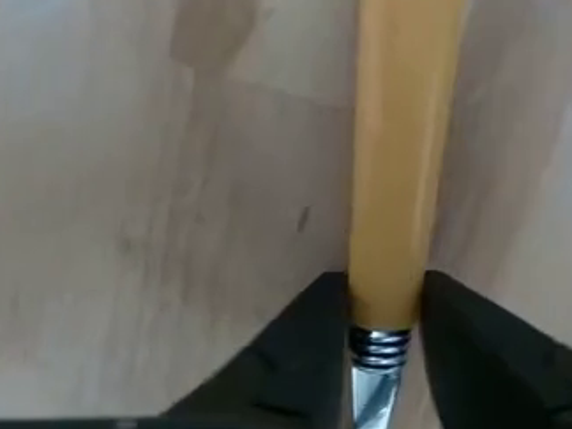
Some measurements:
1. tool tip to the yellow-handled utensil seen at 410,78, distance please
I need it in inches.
1.8
